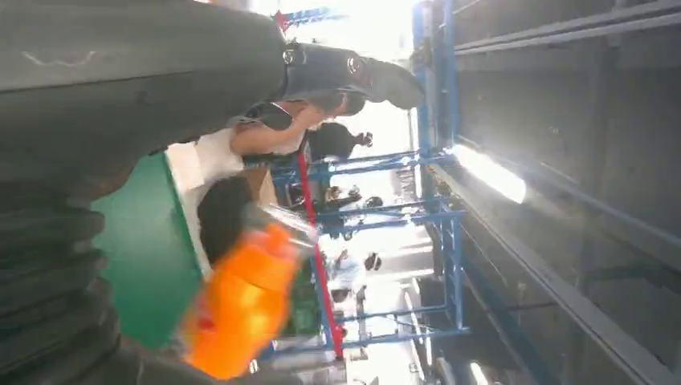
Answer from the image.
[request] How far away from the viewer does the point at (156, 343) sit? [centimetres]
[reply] Roughly 66.7 centimetres
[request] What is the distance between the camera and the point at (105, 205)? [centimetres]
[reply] Roughly 58.6 centimetres
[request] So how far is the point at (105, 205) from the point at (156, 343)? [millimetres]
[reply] Roughly 289 millimetres
